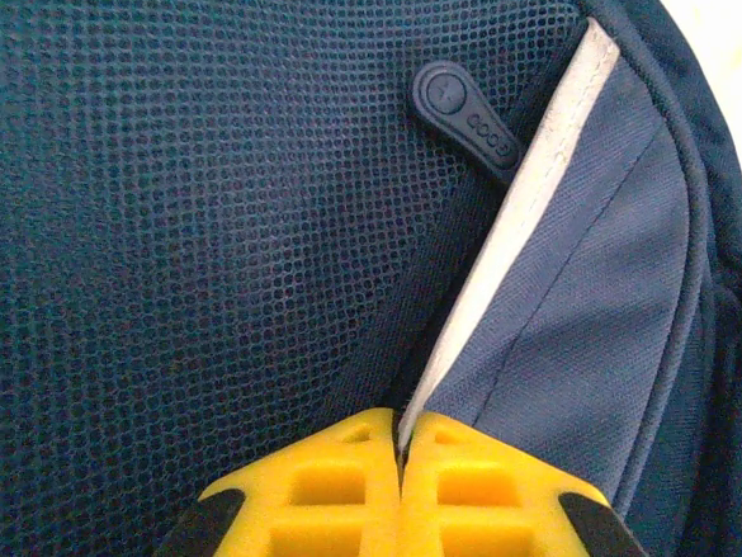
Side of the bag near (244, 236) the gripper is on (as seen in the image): right
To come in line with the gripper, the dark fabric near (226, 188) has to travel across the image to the right.
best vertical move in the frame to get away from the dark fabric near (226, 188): down
